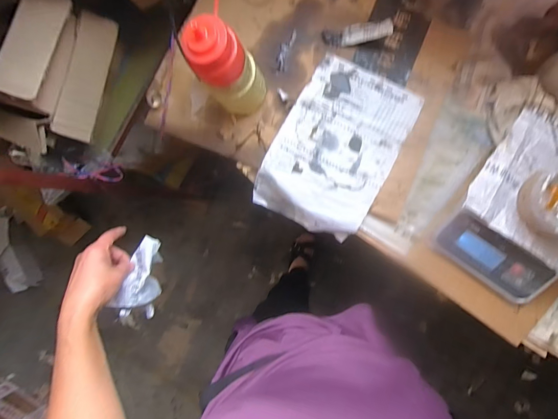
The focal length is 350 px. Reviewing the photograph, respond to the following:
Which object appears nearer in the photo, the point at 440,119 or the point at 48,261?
the point at 440,119

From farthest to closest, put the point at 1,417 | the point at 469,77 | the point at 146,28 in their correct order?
the point at 1,417
the point at 146,28
the point at 469,77

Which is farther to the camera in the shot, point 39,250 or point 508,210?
point 39,250

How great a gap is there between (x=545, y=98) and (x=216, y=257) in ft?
3.584

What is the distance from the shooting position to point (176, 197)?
1315mm

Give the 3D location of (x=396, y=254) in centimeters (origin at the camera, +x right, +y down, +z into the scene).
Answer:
(17.6, 6.8, 52.3)

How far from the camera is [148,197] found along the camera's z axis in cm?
129.1

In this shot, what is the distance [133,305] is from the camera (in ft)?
1.678

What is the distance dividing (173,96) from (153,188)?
78.0 centimetres

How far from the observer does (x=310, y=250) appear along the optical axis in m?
1.254

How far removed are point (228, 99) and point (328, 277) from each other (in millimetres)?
909

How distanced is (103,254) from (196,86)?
28.1cm

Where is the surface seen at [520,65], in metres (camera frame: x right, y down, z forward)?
(0.345, -0.205, 0.499)

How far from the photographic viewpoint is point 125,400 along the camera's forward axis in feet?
4.232

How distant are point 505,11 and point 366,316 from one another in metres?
0.462

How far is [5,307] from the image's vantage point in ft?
4.164

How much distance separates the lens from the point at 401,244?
519 millimetres

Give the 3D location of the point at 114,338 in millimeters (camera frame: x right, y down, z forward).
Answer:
(-616, 482, 1312)

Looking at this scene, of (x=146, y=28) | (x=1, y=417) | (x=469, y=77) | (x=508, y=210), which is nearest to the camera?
(x=508, y=210)

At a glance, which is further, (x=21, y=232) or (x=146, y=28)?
(x=21, y=232)

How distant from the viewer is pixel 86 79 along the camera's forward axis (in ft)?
1.874

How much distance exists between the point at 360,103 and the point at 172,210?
0.989 metres

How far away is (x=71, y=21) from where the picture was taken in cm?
53.6
